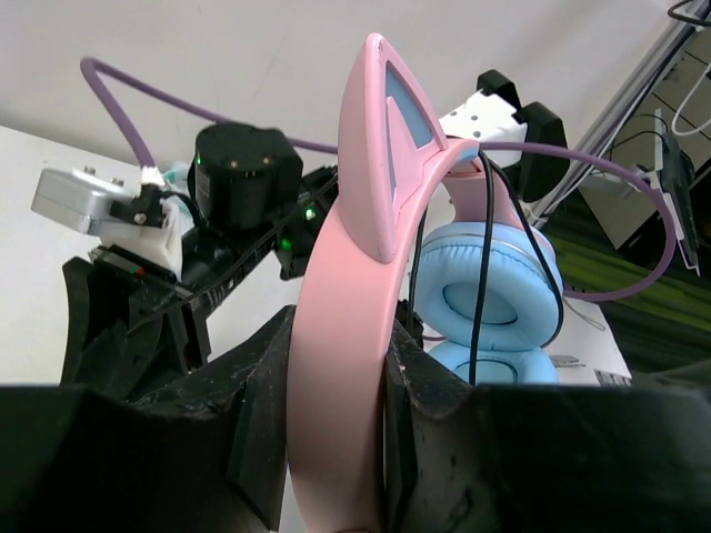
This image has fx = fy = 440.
How far is the headband at (339, 368) from where the picture was taken? (Unit: millimetres)
92 millimeters.

How much distance separates the camera from the cups at (489, 293)? (Unit: millimetres)
224 millimeters.

Let me know the depth of the surface at (444, 140). (Unit: millimetres)
136 millimeters.

